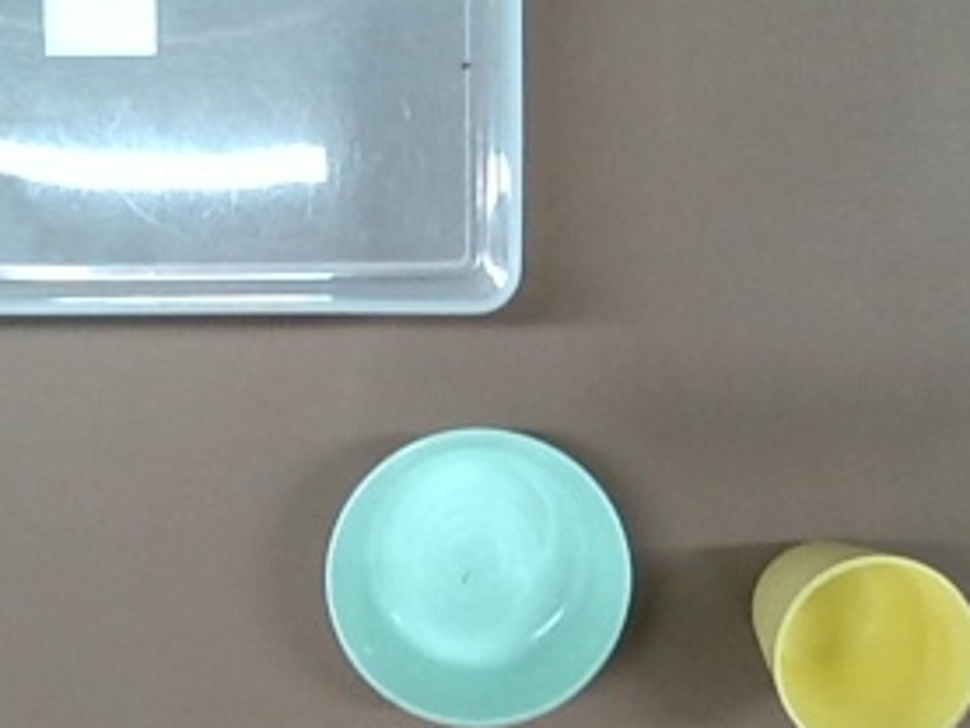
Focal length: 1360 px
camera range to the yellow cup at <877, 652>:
53.8 centimetres
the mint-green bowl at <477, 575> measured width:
12.3 centimetres
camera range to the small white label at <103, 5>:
53.9 centimetres
